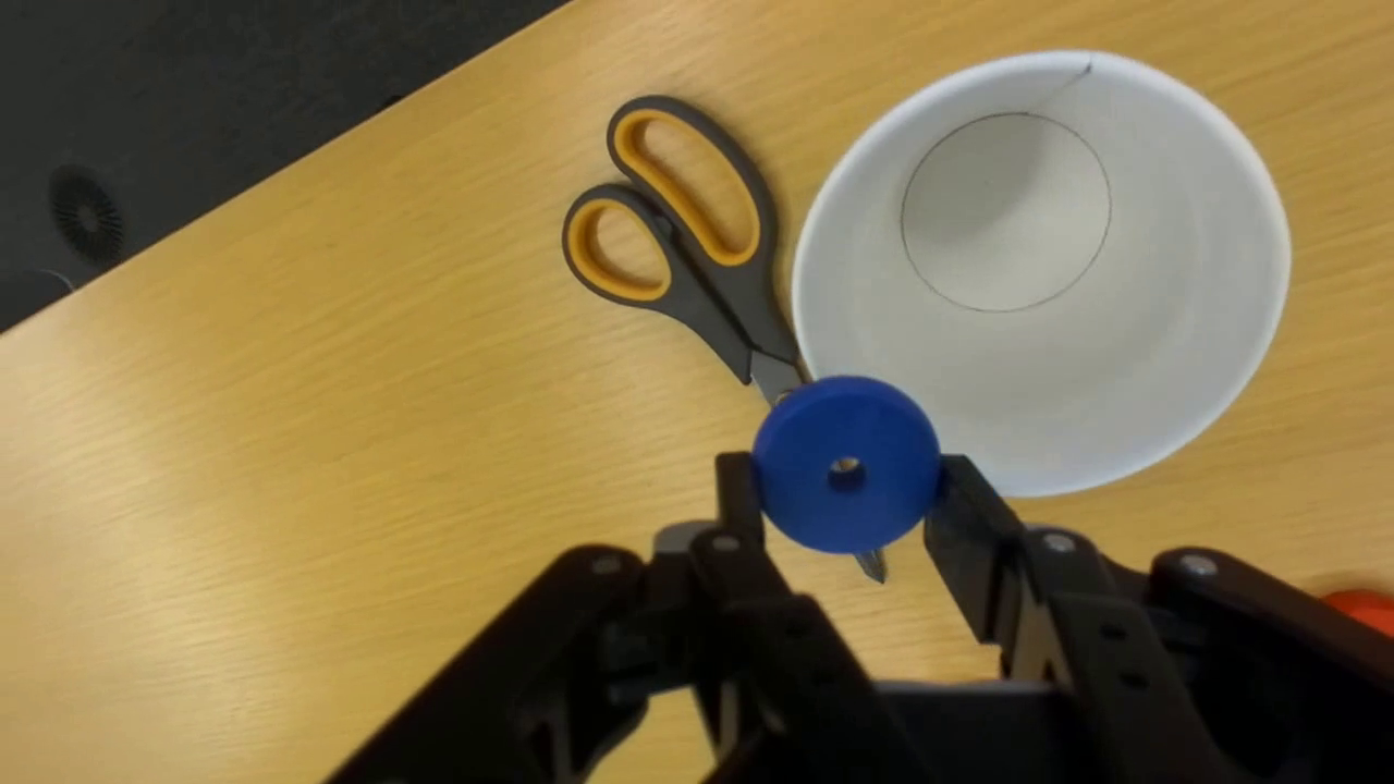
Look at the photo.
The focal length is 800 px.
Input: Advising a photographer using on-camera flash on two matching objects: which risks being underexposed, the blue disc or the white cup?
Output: The white cup.
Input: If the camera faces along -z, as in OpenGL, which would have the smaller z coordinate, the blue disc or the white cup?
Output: The white cup.
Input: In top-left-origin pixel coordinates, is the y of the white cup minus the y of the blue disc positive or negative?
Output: Negative.
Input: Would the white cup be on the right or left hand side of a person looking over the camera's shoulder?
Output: Right.
